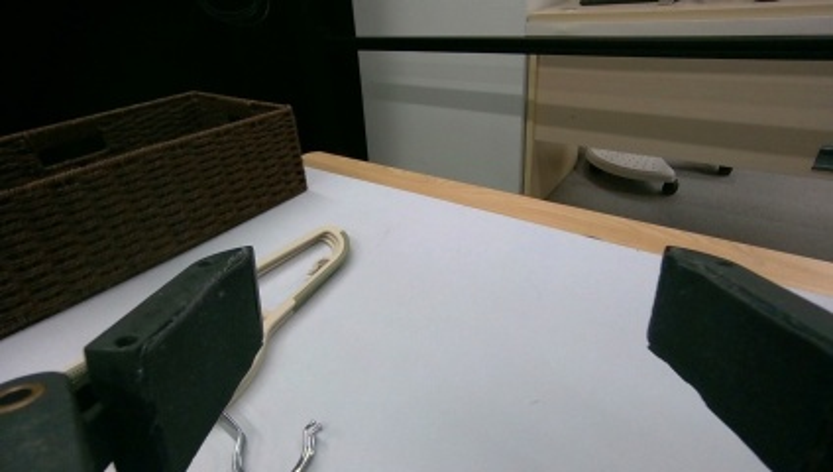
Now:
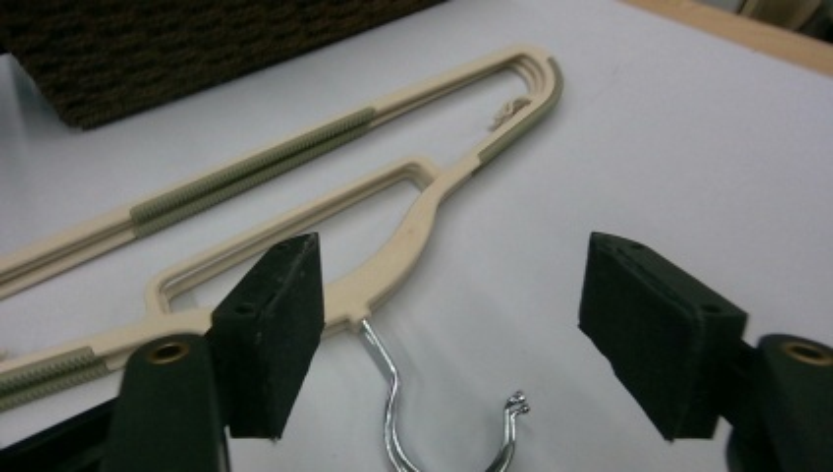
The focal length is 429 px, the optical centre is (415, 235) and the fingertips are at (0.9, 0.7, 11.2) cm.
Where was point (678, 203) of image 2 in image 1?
[420, 300]
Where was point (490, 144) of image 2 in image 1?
[302, 290]
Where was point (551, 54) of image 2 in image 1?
[342, 229]
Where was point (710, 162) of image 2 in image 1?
[438, 273]
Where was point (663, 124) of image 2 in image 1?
[412, 258]
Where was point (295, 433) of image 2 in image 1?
out of view
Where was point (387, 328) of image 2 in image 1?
[238, 413]
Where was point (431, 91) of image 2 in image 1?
[268, 264]
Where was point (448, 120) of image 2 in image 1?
[279, 281]
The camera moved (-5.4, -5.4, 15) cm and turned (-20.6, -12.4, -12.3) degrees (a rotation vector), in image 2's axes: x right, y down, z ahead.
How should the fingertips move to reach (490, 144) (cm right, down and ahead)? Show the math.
Same point in image 1: (302, 290)
Lens distortion: small
Without the rotation = (302, 290) rotated by (20.6, 12.4, 12.3) degrees = (404, 119)
Shift in x = 404 - 490 = -86 px
Pixels from centre = 404 - 415 = -11 px
Depth = (focal length * move right - pixels from centre * move ahead) / shift = (429 * (-5.4) - (-11) * 15) / (-86) = (-2316.6 - (-165)) / (-86) = -2151.6 / (-86) = 25.0 cm
Right of the camera = (x - centre x) * depth / focal length = (490 - 415) * 25.0 / 429 = 4.4 cm
Down from the camera = (y - centre y) * depth / focal length = (144 - 235) * 25.0 / 429 = -5.3 cm
Offset = (right, down, depth) - fingertips = (4.4, -5.3, 25.0) - (0.9, 0.7, 11.2) = (3.5, -6.0, 13.8) cm
Would closing now pinch that exact spot? no
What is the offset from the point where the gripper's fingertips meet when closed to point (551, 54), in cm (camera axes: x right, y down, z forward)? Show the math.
Same point in image 1: (342, 229)
Lens distortion: small
Without the rotation = (342, 229) rotated by (20.6, 12.4, 12.3) degrees = (455, 62)
Shift in x = 455 - 551 = -96 px
Pixels from centre = 455 - 415 = 40 px
Depth = (focal length * move right - pixels from centre * move ahead) / shift = (429 * (-5.4) - 40 * 15) / (-96) = (-2316.6 - 600) / (-96) = -2916.6 / (-96) = 30.4 cm
Right of the camera ≈ 9.7 cm
Down from the camera ≈ -13.0 cm
Offset = (right, down, depth) - fingertips = (9.7, -13.0, 30.4) - (0.9, 0.7, 11.2) = (8.8, -13.7, 19.2) cm
Would closing now pinch that exact spot? no
